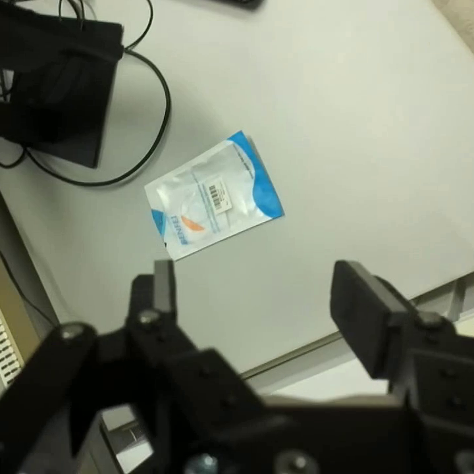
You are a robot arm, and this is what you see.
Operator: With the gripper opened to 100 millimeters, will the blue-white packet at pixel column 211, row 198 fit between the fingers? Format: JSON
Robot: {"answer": false}
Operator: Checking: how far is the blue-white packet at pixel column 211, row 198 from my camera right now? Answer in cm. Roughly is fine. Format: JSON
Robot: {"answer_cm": 76}
